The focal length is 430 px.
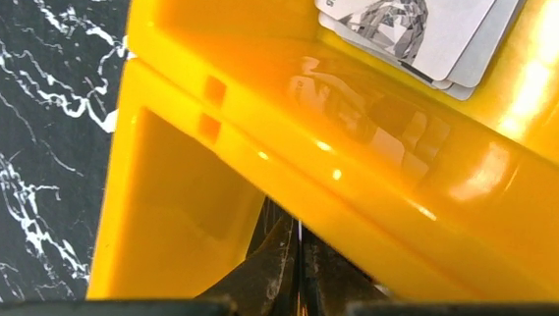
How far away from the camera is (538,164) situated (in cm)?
12.0

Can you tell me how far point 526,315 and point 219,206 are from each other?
0.458 feet

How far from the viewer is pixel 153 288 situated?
156 mm

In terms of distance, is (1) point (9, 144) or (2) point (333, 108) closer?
(2) point (333, 108)

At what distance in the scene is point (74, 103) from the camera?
0.287 metres

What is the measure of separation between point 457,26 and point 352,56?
40 mm

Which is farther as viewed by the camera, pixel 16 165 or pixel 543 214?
pixel 16 165

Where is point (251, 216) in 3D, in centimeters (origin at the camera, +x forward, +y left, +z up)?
(18.6, 1.2, -2.6)

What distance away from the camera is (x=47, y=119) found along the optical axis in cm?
31.1

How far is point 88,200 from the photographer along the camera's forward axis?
0.299 m

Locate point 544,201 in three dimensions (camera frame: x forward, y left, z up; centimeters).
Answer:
(9.8, -6.5, -1.1)

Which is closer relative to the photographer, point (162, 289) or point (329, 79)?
point (329, 79)

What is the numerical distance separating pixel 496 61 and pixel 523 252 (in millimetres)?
78

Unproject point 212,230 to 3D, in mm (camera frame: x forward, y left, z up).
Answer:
(169, 26, -29)

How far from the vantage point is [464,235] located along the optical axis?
0.074 m

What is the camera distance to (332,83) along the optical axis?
0.120 metres

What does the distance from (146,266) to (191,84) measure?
0.074 metres

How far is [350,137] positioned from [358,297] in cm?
3.3

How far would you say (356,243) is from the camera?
8.7 cm

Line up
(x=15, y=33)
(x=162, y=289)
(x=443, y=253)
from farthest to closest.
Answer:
(x=15, y=33), (x=162, y=289), (x=443, y=253)

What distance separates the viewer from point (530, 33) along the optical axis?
12.5cm

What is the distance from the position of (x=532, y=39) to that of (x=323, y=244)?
89mm

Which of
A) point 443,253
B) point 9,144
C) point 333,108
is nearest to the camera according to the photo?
point 443,253
